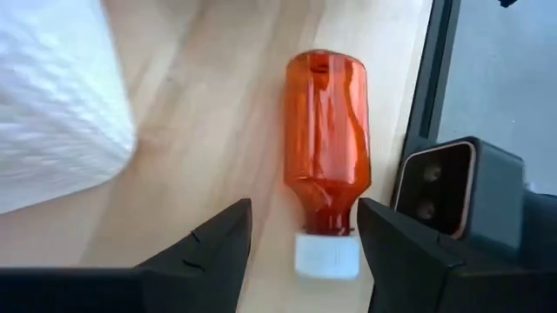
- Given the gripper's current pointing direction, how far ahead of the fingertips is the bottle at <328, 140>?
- around 32 mm
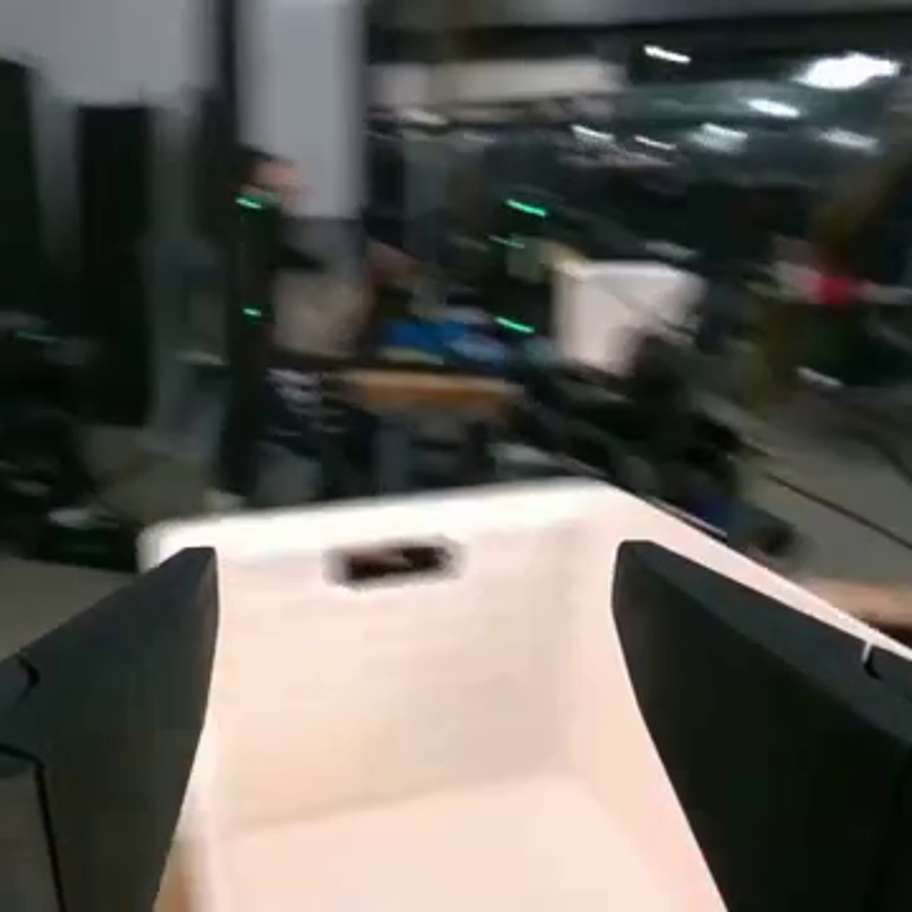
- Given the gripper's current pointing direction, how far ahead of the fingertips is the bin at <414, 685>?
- around 327 mm
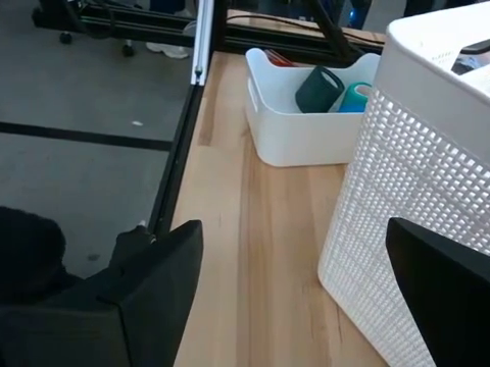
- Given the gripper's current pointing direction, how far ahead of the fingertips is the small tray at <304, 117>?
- around 241 mm
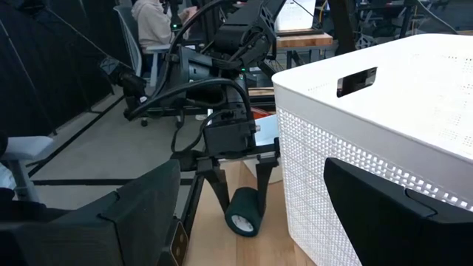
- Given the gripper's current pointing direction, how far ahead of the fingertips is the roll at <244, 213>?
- around 161 mm
